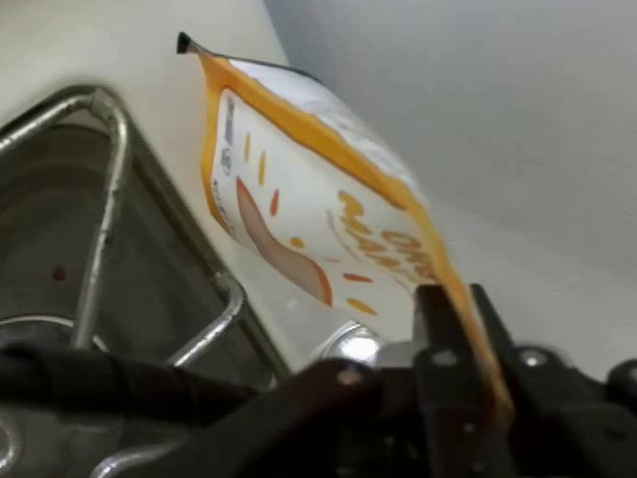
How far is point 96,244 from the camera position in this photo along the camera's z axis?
28.5cm

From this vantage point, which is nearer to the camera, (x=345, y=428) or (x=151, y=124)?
(x=345, y=428)

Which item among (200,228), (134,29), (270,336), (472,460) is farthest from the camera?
(270,336)

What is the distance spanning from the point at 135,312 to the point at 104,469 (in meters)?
0.076

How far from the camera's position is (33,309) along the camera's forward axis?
1.000 feet

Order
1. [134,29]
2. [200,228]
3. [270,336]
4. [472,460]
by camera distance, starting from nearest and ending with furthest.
1. [472,460]
2. [134,29]
3. [200,228]
4. [270,336]

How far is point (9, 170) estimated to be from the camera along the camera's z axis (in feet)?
0.856

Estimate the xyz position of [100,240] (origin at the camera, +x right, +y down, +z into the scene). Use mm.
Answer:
(-91, 1, 284)

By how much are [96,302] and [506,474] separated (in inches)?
9.39

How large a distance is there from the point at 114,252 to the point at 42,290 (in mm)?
35

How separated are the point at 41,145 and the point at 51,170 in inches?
0.45

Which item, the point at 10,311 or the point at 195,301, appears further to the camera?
the point at 195,301

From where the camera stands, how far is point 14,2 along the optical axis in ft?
0.776

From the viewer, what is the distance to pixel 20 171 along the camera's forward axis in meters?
0.264

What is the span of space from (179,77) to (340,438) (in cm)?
22.1

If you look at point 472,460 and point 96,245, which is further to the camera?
point 96,245

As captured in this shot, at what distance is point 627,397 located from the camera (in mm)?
120

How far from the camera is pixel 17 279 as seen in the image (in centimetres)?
29.2

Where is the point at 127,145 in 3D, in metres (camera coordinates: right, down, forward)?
(-0.078, -0.038, 0.282)

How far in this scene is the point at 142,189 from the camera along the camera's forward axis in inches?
12.05

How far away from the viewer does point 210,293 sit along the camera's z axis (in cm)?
35.8

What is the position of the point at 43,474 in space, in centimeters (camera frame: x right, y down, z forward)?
(-12.5, 10.7, 30.4)

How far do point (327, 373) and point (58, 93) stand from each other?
7.30 inches
